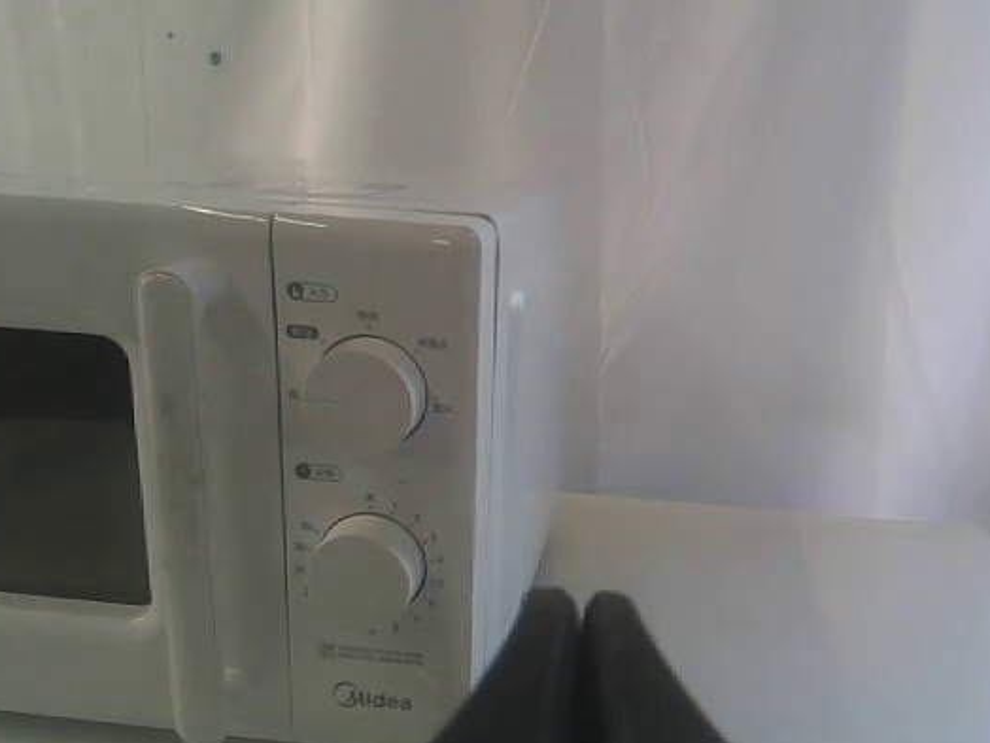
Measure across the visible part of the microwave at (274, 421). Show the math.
True size ≈ 23.4 cm
Edges: (273, 737), (275, 200)
Size in the image = sqrt((275 - 273)^2 + (737 - 200)^2) = 537 px
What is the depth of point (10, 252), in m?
0.365
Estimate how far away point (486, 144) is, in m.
0.741
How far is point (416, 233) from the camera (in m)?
0.342
